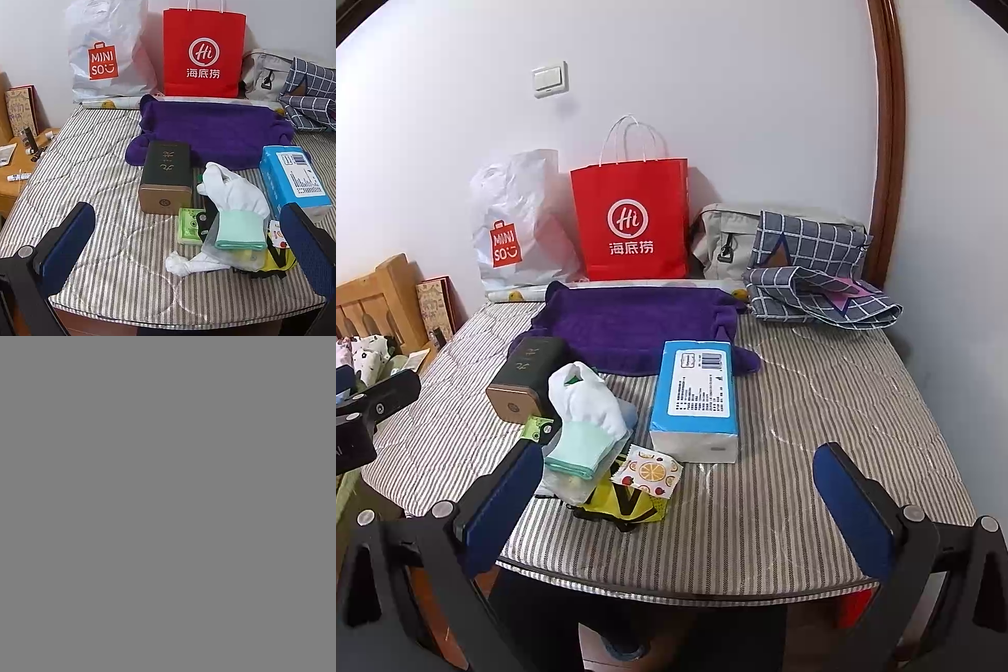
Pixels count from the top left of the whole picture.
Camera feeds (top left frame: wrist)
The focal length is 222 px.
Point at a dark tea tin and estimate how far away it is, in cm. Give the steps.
Position in the image: (166, 175)
Opposite edges: (141, 176), (192, 180)
Apparent size = √((192 − 141)² + (180 − 176)²) = 51 px
Physical size ≈ 7.9 cm
Distance from the camera = focal length × physical size / apparent size = 222 × 7.9 / 51 = 34.4 cm
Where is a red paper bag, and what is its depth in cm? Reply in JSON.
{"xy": [204, 53], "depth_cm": 58.7}
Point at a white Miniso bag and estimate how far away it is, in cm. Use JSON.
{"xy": [109, 50], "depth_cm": 52.3}
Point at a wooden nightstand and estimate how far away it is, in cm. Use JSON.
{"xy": [0, 184], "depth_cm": 54.6}
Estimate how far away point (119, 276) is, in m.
0.259
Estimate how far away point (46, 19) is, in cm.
58.1
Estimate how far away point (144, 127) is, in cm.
48.9
